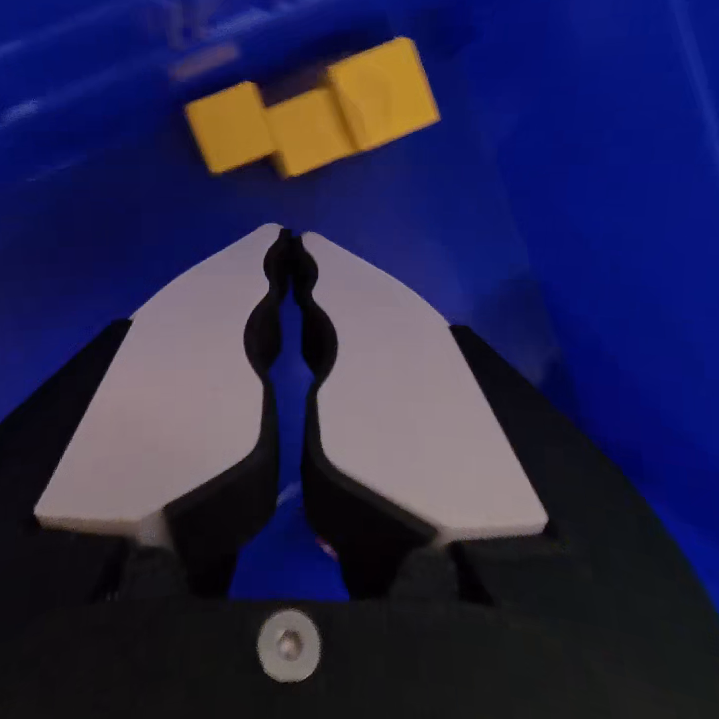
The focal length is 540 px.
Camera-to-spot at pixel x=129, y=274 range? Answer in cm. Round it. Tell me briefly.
It's roughly 16 cm from the lens.
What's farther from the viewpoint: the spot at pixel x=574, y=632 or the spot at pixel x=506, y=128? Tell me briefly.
That's the spot at pixel x=506, y=128.
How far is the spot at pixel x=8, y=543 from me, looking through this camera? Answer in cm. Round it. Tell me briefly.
The spot at pixel x=8, y=543 sits about 6 cm away.
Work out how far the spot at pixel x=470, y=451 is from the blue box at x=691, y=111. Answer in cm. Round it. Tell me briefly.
It comes to 9 cm.
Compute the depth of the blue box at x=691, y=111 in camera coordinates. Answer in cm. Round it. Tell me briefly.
12 cm or so.
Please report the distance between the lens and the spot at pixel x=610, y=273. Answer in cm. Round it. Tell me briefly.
Maybe 17 cm.
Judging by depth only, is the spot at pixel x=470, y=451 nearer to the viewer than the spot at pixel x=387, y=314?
yep
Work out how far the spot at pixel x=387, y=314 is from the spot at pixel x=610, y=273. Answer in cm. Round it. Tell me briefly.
roughly 10 cm
